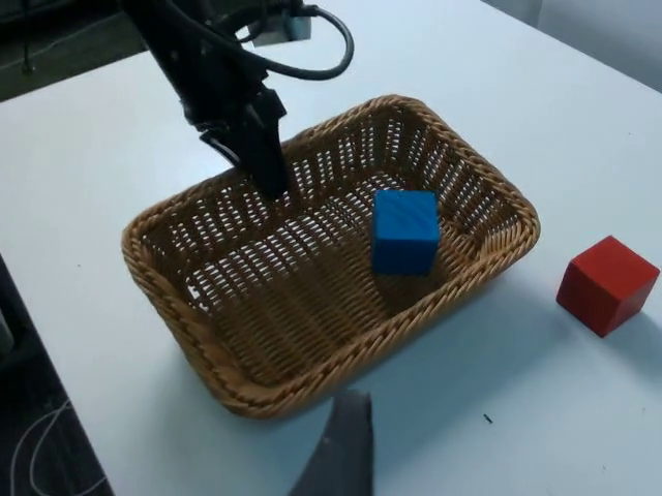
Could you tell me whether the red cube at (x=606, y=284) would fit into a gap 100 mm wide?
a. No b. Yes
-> b
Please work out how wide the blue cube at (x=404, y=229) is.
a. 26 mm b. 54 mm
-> b
